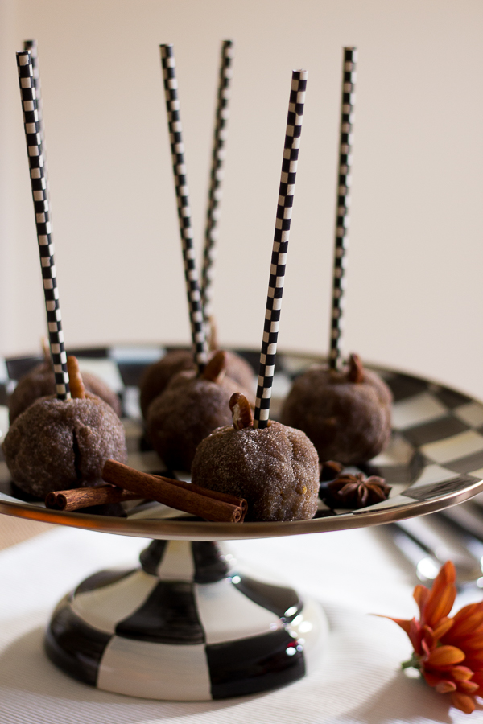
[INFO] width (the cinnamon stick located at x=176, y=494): 1cm
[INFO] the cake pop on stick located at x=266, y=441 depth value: 46cm
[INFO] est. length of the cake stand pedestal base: 12cm
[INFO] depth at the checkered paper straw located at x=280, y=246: 46cm
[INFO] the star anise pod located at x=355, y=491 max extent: 3cm
